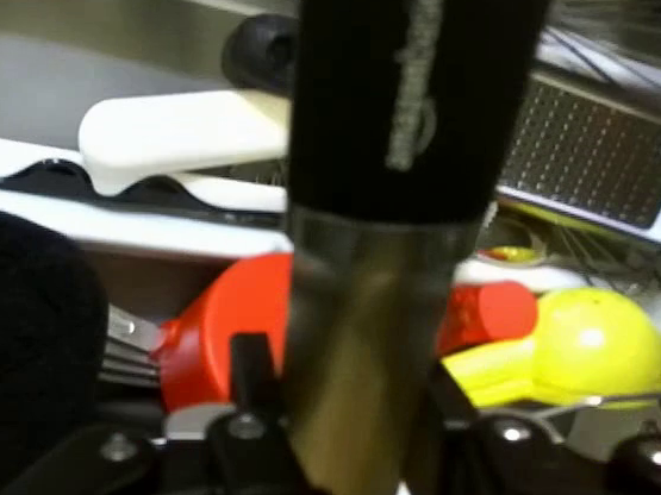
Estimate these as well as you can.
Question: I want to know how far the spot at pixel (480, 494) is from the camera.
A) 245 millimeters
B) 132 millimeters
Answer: B

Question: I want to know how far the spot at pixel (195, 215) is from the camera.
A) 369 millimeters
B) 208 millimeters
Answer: A

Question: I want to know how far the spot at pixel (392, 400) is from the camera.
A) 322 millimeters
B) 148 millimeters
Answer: B

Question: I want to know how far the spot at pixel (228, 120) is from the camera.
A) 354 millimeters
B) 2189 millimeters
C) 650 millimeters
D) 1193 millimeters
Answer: A

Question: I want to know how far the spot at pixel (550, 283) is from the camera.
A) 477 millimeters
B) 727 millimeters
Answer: A

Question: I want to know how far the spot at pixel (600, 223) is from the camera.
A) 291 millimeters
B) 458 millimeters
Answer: B

